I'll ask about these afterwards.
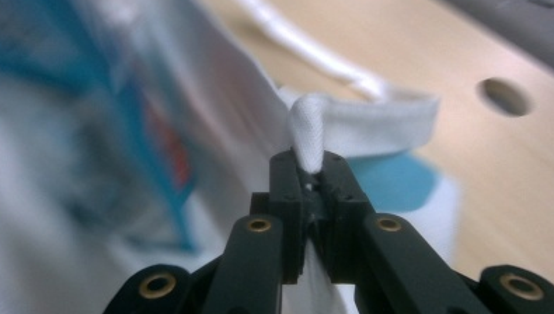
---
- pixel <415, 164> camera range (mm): 240
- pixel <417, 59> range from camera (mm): 309
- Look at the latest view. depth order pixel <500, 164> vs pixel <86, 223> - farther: pixel <500, 164>
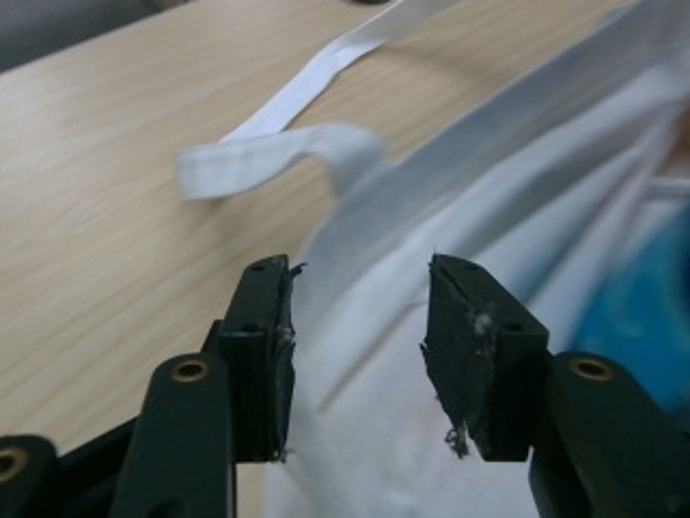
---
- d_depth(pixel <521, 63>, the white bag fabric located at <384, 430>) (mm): 158
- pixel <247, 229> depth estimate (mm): 233
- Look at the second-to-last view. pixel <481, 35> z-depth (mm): 347
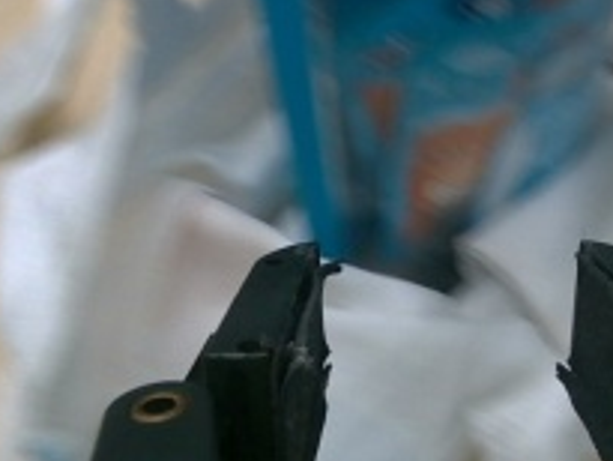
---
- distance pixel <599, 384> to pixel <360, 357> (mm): 119
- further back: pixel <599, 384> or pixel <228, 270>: pixel <228, 270>
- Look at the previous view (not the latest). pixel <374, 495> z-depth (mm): 165
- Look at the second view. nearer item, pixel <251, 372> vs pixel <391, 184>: pixel <251, 372>
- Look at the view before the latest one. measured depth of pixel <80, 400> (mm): 180
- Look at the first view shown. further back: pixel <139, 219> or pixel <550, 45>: pixel <550, 45>
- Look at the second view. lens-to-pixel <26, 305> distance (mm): 203
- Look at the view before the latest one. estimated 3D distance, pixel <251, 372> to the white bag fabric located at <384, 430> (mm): 103
